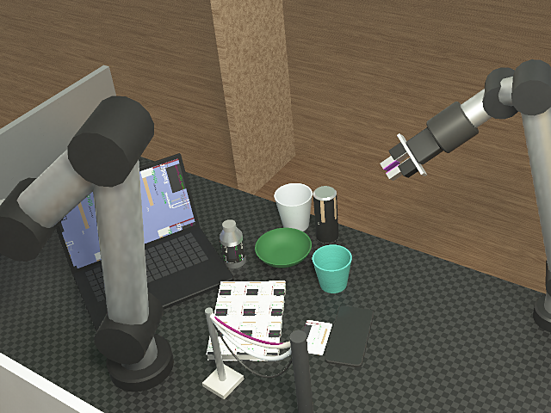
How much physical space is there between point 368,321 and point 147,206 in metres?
0.58

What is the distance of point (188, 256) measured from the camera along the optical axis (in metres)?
1.73

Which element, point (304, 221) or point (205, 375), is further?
point (304, 221)

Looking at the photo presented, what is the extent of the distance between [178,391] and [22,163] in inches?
29.17

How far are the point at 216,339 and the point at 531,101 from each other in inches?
26.74

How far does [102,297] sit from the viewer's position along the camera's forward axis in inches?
65.00

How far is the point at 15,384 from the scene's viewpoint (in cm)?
136.1

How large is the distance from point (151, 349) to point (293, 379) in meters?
0.28

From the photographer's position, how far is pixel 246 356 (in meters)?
1.48

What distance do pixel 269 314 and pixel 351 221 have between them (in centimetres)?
136.4

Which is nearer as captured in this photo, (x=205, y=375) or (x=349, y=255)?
(x=205, y=375)

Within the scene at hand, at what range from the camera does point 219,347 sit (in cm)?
138.0

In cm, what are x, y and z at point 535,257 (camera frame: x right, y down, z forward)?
(91.1, 18.0, 263.1)

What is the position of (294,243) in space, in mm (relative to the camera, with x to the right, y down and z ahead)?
(45, 85, 1745)

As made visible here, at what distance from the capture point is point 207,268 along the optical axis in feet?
5.57

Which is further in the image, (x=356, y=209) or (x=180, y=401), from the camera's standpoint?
(x=356, y=209)

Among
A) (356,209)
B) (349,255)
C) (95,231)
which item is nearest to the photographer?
(349,255)

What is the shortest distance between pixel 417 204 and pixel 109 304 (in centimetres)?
180.0

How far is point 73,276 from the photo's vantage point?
1.72 m

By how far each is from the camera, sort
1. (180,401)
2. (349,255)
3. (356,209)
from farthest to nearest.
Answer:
(356,209) > (349,255) > (180,401)

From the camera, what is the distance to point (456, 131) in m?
1.31

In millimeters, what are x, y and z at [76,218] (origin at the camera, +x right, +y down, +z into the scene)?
(-447, 26, 1681)

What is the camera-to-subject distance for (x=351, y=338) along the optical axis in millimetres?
1500
